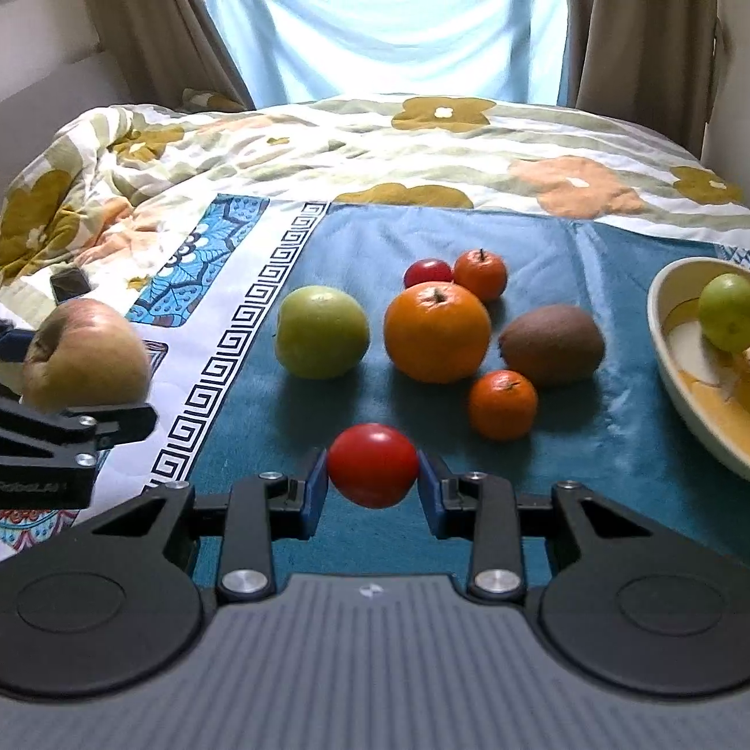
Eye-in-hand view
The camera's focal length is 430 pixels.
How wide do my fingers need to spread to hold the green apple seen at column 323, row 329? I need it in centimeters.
Roughly 5.3 cm.
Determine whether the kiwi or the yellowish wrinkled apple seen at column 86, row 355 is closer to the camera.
The yellowish wrinkled apple.
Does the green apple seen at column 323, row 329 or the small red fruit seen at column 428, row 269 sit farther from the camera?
The small red fruit.
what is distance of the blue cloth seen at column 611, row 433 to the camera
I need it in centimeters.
Roughly 21.2 cm.
